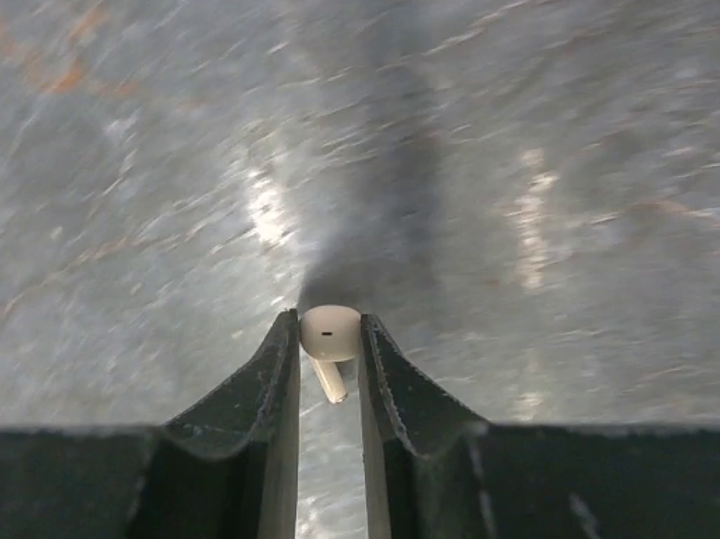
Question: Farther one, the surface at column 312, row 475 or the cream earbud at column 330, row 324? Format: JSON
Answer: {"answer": "surface at column 312, row 475"}

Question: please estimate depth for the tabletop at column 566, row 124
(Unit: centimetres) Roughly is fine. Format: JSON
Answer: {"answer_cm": 14}

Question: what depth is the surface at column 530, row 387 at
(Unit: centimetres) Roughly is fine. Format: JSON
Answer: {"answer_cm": 16}

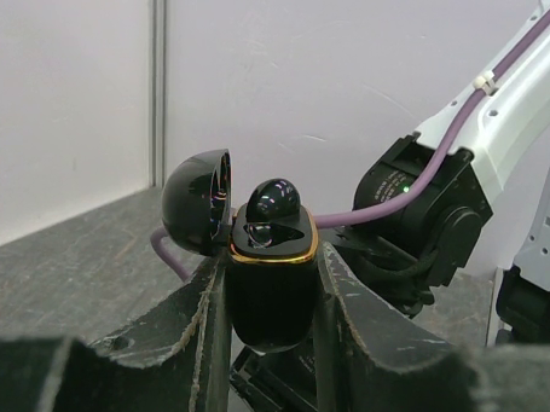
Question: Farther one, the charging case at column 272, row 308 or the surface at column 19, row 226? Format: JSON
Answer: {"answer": "surface at column 19, row 226"}

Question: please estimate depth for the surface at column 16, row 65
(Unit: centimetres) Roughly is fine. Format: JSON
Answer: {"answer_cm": 73}

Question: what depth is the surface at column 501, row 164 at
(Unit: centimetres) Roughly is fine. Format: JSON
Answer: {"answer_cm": 31}

